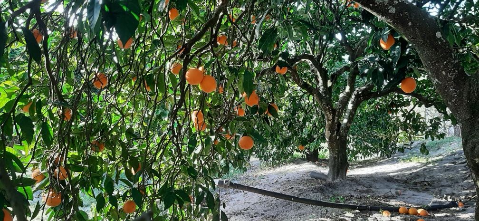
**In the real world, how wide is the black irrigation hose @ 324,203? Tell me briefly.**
The width across the black irrigation hose @ 324,203 works out to 0.05 m.

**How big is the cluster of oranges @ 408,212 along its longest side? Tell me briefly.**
Physically, the cluster of oranges @ 408,212 is about 0.40 m in length.

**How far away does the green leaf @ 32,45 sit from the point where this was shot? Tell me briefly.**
In camera coordinates, the green leaf @ 32,45 has a depth of 1.22 m.

